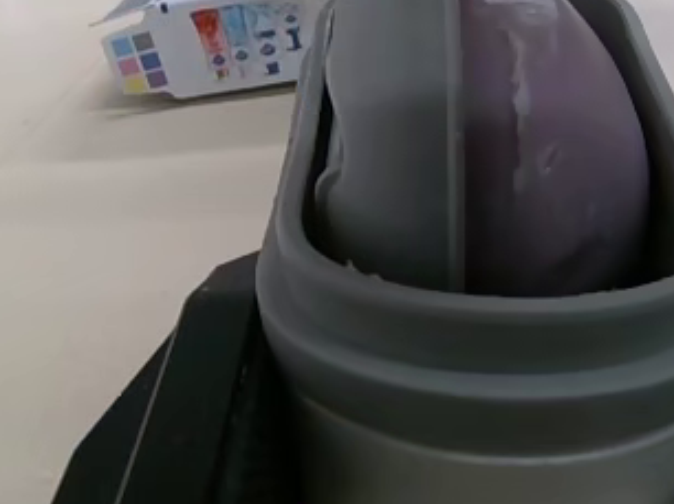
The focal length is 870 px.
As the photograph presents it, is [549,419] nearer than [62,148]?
Yes

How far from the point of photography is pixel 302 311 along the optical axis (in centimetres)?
6.8

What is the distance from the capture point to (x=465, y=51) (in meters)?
0.073

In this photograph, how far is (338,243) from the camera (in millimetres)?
73

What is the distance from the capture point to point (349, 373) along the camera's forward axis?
65 millimetres

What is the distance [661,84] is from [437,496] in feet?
0.141

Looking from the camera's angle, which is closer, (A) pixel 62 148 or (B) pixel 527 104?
(B) pixel 527 104

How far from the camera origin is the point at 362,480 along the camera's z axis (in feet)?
0.238

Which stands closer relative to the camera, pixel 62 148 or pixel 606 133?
pixel 606 133

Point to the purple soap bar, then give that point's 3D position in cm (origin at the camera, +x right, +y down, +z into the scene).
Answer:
(547, 135), at (1.7, -1.0, 6.9)

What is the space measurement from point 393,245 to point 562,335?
0.016 meters

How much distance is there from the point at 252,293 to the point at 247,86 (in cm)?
24.4

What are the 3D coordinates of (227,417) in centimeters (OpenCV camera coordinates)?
(-0.8, 1.2, 6.5)

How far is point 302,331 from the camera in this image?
68 mm

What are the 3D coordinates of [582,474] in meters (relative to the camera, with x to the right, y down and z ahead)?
(0.019, 0.017, 0.065)

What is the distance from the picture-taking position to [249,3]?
292 mm

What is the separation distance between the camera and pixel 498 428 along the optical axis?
62mm

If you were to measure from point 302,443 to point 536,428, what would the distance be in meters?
0.023
